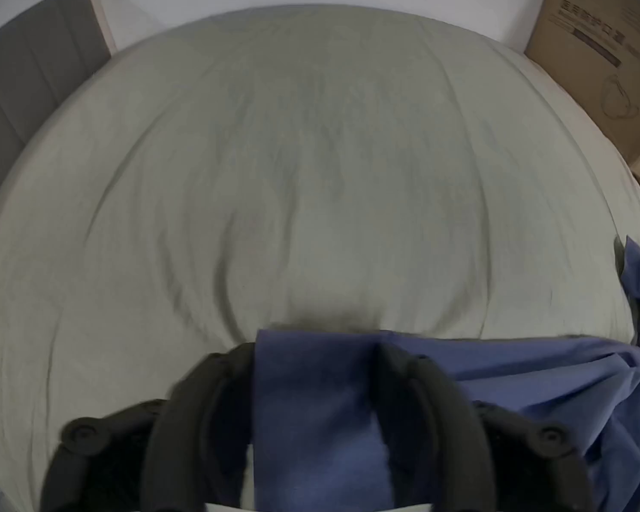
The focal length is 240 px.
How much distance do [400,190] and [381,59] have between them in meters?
0.225

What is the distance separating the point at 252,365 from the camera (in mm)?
101

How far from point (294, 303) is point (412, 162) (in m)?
0.115

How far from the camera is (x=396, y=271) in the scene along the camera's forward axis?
0.113m

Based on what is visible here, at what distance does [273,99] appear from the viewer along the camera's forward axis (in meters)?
0.176

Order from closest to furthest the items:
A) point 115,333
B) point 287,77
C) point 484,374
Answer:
point 115,333 < point 484,374 < point 287,77

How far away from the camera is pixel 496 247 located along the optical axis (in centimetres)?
11.9

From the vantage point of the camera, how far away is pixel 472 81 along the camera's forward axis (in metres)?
0.221

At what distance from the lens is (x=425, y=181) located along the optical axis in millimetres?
138

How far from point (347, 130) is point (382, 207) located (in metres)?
0.070

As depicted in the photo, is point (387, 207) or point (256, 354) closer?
point (256, 354)

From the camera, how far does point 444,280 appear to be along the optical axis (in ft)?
0.365

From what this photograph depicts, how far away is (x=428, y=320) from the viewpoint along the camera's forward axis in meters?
0.103

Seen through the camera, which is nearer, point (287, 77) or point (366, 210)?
point (366, 210)

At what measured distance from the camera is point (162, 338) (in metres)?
0.097

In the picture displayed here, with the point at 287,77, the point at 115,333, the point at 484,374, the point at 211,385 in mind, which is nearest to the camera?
the point at 211,385

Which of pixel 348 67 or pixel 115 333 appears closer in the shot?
pixel 115 333

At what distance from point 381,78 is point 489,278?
213mm

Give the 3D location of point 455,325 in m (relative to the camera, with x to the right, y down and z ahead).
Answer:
(0.064, 0.034, 0.102)

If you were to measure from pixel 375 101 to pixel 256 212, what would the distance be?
14.4 cm

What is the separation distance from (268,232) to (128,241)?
9.1 cm

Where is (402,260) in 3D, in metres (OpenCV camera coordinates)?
(0.040, 0.003, 0.116)

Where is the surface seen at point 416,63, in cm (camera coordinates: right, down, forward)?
(12.4, -24.1, 22.8)
